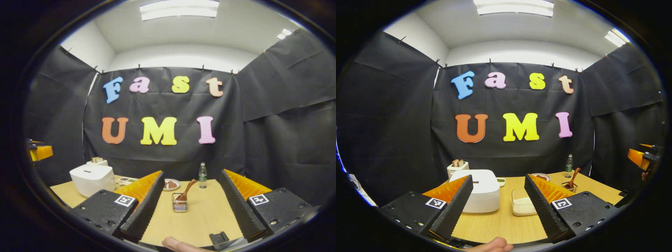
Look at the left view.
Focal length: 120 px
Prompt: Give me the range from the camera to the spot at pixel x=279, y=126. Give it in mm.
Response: Looks like 543mm.

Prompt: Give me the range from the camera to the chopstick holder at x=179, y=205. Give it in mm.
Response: Looks like 406mm.

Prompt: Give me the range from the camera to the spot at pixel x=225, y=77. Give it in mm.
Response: Looks like 1200mm.

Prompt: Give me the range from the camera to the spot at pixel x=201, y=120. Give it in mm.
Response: Looks like 1101mm.

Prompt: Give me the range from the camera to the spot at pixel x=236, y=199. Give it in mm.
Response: Looks like 67mm.

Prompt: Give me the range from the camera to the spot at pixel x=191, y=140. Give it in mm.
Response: Looks like 1072mm.

